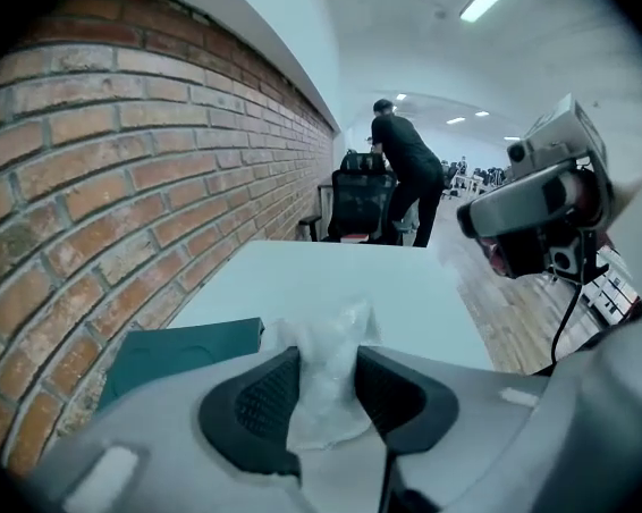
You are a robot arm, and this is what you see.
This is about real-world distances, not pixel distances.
As the crow flies, the spot at (363, 204) to the spot at (171, 258) is 1249 millimeters.
The distance from the camera to the spot at (363, 204) comes out to 1286 millimeters.
Between the spot at (171, 258) and the spot at (212, 141), the more distant from the lens is the spot at (212, 141).
A straight line from the spot at (464, 310) to the spot at (248, 251) would be 594 millimeters long.
The spot at (391, 122) sits 1077 millimeters from the camera.
The spot at (248, 251) is at a depth of 526 millimeters.
Measured from the camera, the spot at (464, 310) is 277 millimeters away.
The camera is separated from the spot at (433, 285) by 349 millimeters.
